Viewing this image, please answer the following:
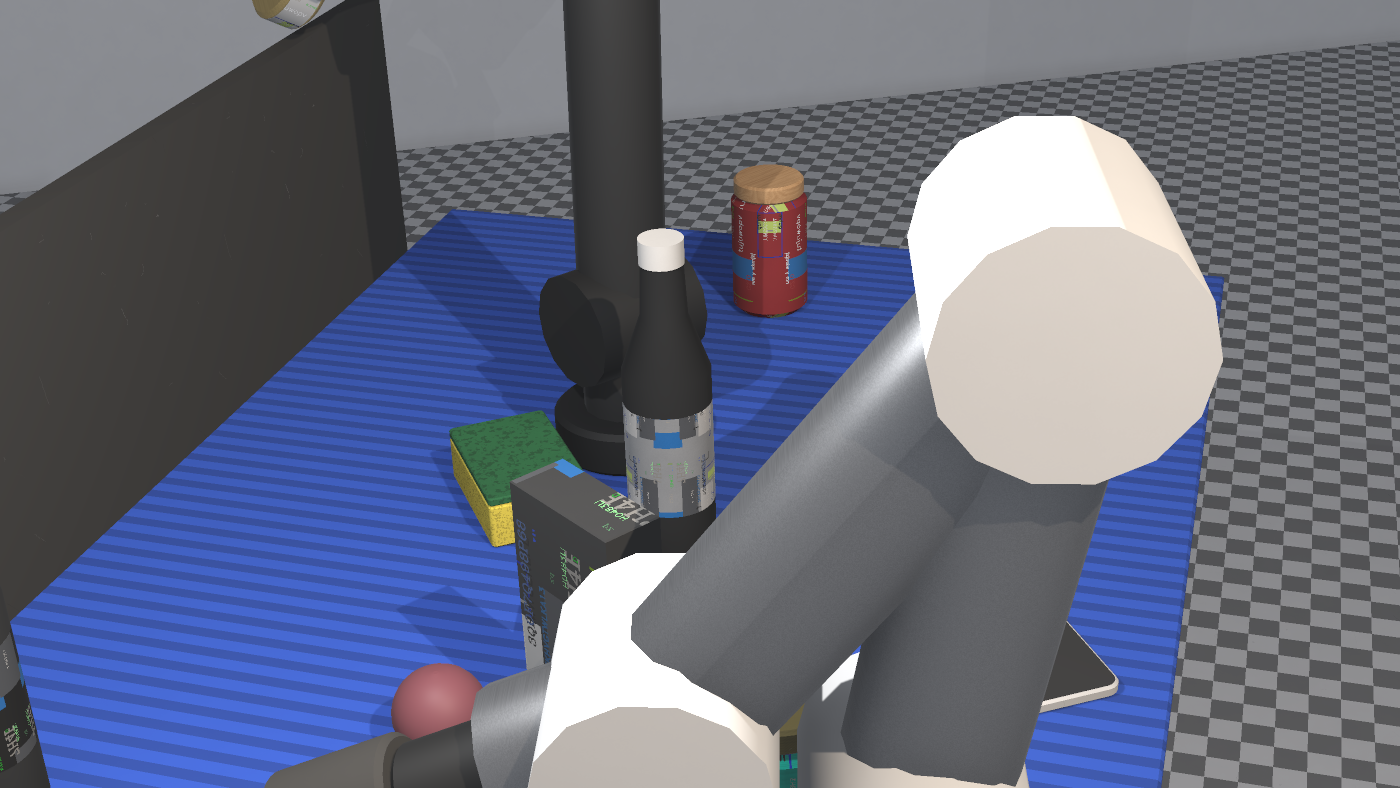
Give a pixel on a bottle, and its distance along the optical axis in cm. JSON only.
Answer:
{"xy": [668, 400], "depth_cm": 121.2}

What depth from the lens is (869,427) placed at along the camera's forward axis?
0.698 m

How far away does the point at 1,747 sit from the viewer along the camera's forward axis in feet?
3.386

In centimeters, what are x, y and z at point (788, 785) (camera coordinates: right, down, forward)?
(4.4, 19.4, 92.6)

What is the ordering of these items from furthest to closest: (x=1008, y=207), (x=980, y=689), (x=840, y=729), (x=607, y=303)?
1. (x=607, y=303)
2. (x=840, y=729)
3. (x=980, y=689)
4. (x=1008, y=207)

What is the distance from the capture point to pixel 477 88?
15.385 feet

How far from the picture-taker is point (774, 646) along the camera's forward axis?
28.81 inches

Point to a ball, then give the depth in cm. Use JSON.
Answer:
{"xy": [433, 699], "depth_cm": 106.6}

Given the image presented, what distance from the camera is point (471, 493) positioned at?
52.58 inches

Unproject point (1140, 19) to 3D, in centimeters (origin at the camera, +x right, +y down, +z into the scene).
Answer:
(118.8, -101.0, 503.5)

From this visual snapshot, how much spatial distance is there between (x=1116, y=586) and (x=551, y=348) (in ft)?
1.458

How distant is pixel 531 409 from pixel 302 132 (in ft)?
1.262

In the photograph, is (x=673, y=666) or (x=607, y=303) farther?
(x=607, y=303)

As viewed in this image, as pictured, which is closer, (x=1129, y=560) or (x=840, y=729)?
(x=840, y=729)

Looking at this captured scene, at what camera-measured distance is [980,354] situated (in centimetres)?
65.1

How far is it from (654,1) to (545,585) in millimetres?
429

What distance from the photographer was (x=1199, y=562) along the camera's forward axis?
2.945 meters

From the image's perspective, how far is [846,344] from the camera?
156.5 cm

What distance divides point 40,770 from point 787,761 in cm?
44.5
